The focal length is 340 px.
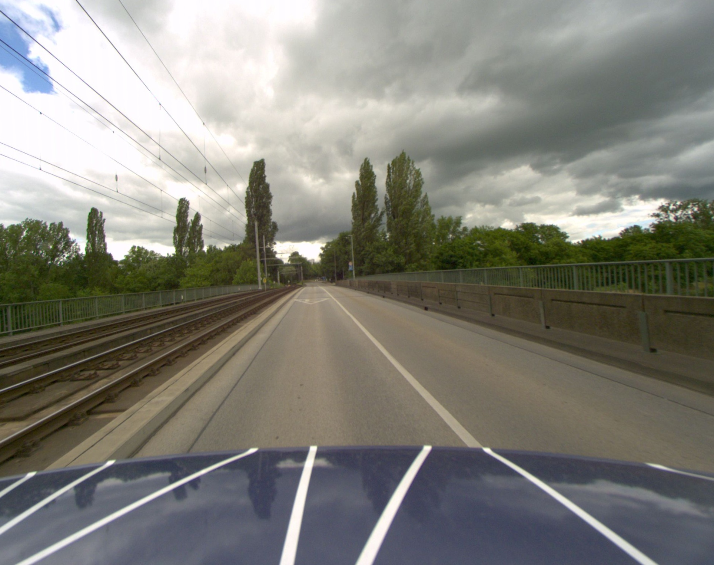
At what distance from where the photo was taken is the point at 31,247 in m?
69.4

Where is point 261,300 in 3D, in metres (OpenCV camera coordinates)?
(-7.23, 1.33, 24.52)

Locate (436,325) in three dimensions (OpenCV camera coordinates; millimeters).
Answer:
(2368, 1314, 10790)

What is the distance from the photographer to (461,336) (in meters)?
8.91

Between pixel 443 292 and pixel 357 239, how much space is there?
207ft

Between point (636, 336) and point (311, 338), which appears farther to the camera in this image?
point (311, 338)

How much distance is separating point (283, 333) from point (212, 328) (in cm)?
339

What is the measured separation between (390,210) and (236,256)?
36011mm

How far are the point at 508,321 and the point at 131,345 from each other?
31.9 ft

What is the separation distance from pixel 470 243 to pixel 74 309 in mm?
81204

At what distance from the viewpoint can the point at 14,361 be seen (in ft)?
23.6

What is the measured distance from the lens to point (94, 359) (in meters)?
6.92

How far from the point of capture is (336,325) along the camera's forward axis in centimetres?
1125

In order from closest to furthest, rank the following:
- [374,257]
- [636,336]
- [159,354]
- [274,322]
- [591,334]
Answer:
[636,336] < [591,334] < [159,354] < [274,322] < [374,257]

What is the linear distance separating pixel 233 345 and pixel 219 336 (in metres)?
2.01

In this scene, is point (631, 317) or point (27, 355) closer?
point (631, 317)

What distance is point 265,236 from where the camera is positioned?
76.5 m

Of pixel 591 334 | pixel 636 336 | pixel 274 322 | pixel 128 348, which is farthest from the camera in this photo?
pixel 274 322

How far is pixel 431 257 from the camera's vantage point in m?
70.3

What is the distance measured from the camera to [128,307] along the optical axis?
52.2 feet

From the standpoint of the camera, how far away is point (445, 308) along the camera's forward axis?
13117 millimetres

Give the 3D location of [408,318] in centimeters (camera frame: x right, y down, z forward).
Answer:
(179, 128, 1258)

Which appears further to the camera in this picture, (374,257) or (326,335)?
(374,257)
